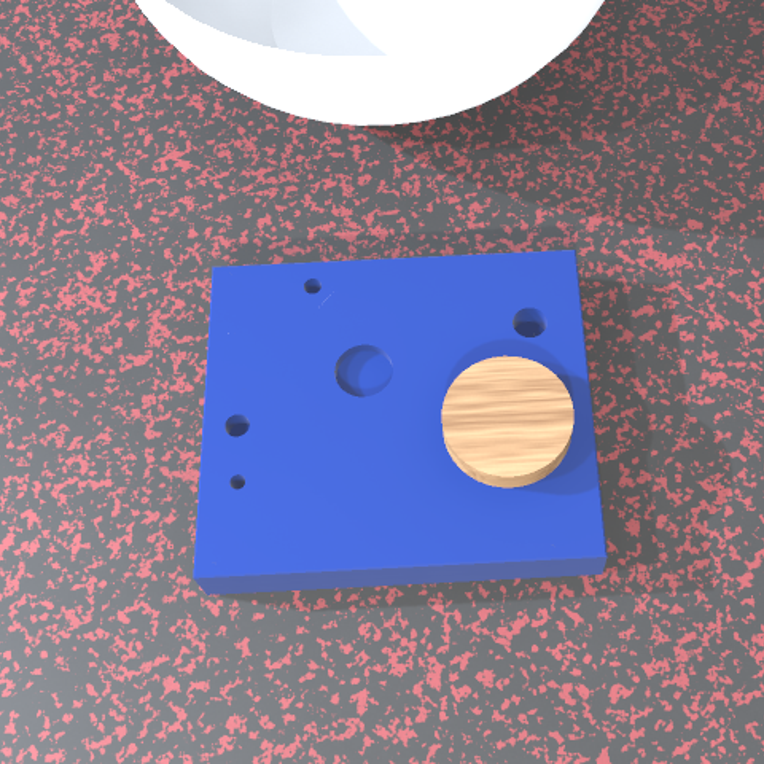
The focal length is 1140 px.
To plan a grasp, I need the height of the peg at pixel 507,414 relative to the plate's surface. about 0.3 inches
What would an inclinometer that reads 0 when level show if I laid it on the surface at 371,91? about 81°
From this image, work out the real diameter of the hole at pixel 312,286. about 0.2 inches
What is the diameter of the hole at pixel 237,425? about 0.3 inches
